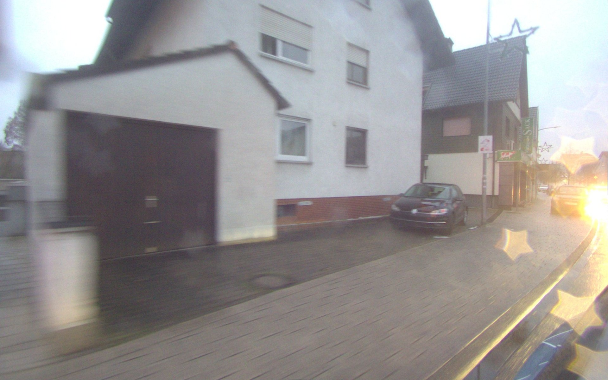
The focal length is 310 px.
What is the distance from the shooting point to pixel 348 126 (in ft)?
36.1

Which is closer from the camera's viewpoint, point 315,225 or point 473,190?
point 315,225

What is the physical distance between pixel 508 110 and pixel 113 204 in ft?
73.0

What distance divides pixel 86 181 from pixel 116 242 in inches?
41.1

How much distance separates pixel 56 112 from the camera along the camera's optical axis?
4560 mm

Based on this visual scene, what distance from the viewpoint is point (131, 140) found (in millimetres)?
5367

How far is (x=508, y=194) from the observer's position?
18.7m

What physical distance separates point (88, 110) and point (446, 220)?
843 cm

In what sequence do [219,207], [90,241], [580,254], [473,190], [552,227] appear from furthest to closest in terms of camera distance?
[473,190], [552,227], [580,254], [219,207], [90,241]

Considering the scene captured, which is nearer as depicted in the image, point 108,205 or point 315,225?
point 108,205

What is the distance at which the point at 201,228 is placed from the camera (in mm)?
6220

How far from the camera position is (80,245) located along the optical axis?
16.1ft

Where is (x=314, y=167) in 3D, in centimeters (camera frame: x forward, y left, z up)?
(996, -47, 56)

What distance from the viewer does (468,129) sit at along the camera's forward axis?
2027 cm

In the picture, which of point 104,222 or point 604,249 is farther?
point 604,249

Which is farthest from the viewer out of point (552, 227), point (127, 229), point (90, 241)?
point (552, 227)

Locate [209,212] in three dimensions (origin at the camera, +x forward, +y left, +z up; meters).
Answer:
(6.33, 1.82, -0.50)

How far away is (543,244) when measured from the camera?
8021 mm

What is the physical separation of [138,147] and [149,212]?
1.11 metres

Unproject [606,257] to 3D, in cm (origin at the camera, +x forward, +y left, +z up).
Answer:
(685, -668, -149)

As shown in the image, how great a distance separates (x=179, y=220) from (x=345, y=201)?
246 inches

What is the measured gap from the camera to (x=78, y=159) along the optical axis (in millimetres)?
4850

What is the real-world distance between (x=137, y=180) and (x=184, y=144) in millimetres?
1039
